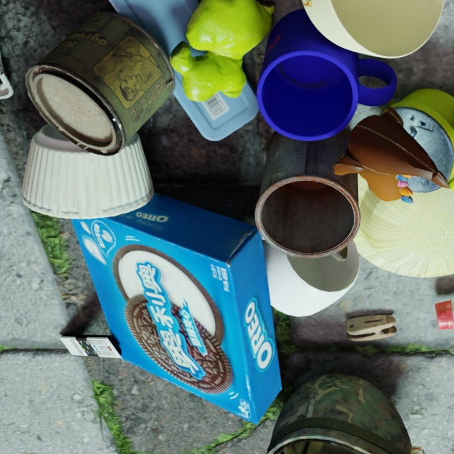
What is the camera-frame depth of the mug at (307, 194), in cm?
61.2
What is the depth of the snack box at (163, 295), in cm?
67.9
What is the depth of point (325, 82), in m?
0.510
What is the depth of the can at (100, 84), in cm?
53.3
